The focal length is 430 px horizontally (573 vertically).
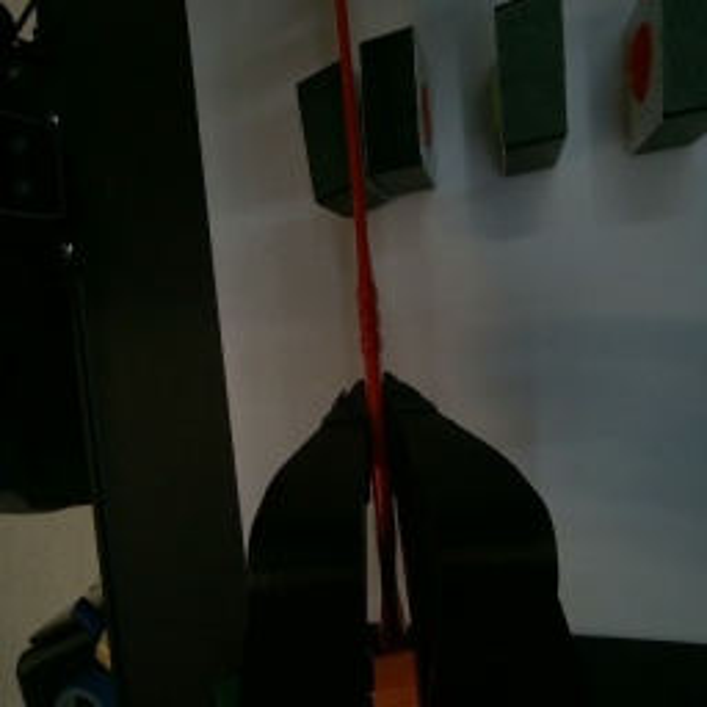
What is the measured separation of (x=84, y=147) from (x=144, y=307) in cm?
8.3

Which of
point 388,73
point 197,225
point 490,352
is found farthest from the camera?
point 197,225

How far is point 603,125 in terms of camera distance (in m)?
0.168

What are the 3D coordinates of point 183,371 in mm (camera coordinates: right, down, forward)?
(-98, 7, 243)

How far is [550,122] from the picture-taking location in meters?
0.141

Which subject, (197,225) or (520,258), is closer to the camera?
(520,258)

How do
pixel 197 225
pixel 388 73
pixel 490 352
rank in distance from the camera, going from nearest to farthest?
pixel 388 73
pixel 490 352
pixel 197 225

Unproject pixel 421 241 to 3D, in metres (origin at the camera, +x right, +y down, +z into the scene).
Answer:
(0.029, -0.038, 0.196)

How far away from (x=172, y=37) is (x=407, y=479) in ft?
0.749

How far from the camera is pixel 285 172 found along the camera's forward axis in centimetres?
21.3

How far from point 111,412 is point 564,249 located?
0.258 metres

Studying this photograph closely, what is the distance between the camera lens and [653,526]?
0.173 meters

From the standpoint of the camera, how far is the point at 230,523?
239 millimetres

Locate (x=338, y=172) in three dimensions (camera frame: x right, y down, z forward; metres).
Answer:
(-0.007, -0.052, 0.165)

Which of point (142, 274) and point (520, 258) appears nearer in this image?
point (520, 258)

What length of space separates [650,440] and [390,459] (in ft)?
0.408

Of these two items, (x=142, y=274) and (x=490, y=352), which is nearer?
(x=490, y=352)

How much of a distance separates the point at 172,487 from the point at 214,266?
10.1 cm

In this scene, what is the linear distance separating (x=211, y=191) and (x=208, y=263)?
28mm

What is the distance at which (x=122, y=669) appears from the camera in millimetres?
276

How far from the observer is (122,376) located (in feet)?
0.847

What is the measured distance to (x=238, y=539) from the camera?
23.9 cm

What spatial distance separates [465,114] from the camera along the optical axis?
18.5 centimetres
